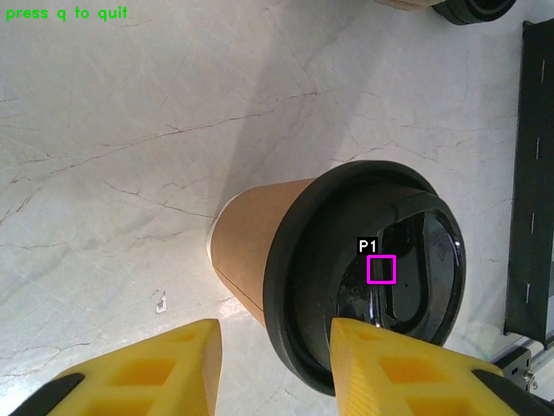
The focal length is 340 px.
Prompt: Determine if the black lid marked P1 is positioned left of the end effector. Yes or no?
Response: No.

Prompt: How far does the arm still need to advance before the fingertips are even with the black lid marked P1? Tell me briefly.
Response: Roughly 0.02 m.

